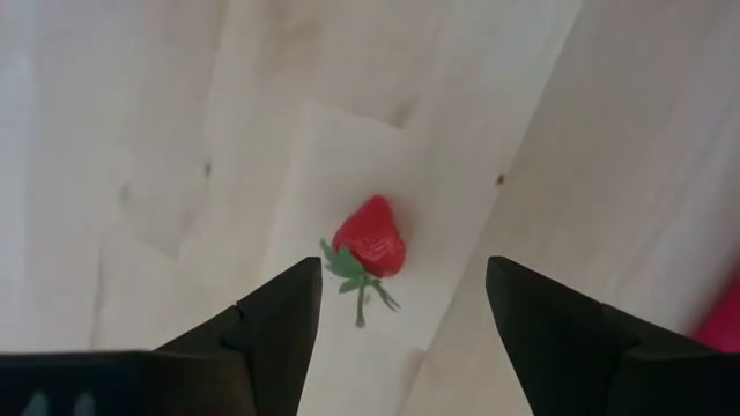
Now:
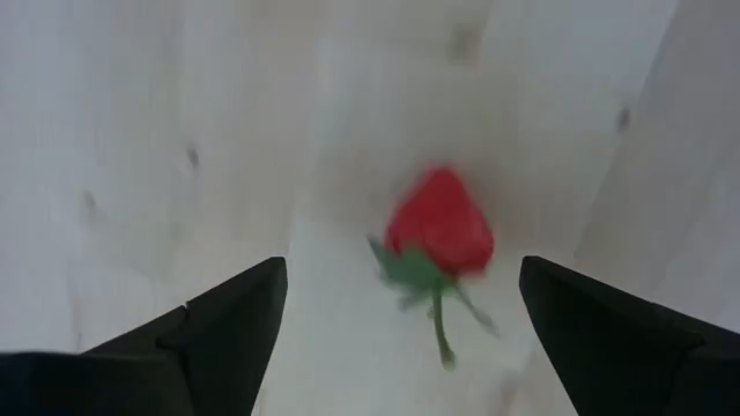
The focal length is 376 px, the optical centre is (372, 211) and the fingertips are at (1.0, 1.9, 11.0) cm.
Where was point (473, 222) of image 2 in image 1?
[391, 239]
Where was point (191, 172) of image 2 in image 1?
[204, 180]
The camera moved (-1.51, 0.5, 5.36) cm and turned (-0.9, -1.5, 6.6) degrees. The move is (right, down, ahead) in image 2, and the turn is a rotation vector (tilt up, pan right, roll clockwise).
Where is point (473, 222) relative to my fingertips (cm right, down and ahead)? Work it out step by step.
Same point in image 1: (391, 239)
Lens distortion: small
Without the rotation = (391, 239) rotated by (0.9, 1.5, -6.6) degrees = (404, 230)
Disparity in x = 404 − 473 = -69 px
Pixels from centre = 404 − 372 = 32 px
Depth = (focal length × move right − pixels from centre × move ahead) / disparity = (376 × (-1.51) − 32 × 5.36) / (-69) = (-567.76 − 171.52) / (-69) = -739.28 / (-69) = 10.7 cm
Right of the camera = (x − centre x) × depth / focal length = (473 − 372) × 10.7 / 376 = 2.9 cm
Down from the camera = (y − centre y) × depth / focal length = (222 − 211) × 10.7 / 376 = 0.3 cm
From the fingertips = (right, down, depth) − fingertips = (2.9, 0.3, 10.7) − (1.0, 1.9, 11.0) = (1.9, -1.6, -0.3) cm
Between the fingers? maybe
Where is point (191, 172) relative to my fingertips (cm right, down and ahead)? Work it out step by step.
Same point in image 1: (204, 180)
Lens distortion: small
Without the rotation = (204, 180) rotated by (0.9, 1.5, -6.6) degrees = (213, 193)
Disparity in x = 213 − 191 = 22 px
Pixels from centre = 213 − 372 = -159 px
Depth = (focal length × move right − pixels from centre × move ahead) / disparity = (376 × (-1.51) − (-159) × 5.36) / 22 = (-567.76 − (-852.24)) / 22 = 284.48 / 22 = 12.9 cm
Right of the camera = (x − centre x) × depth / focal length = (191 − 372) × 12.9 / 376 = -6.2 cm
Down from the camera = (y − centre y) × depth / focal length = (172 − 211) × 12.9 / 376 = -1.3 cm
From the fingertips = (right, down, depth) − fingertips = (-6.2, -1.3, 12.9) − (1.0, 1.9, 11.0) = (-7.2, -3.2, 1.9) cm
Between the fingers? no
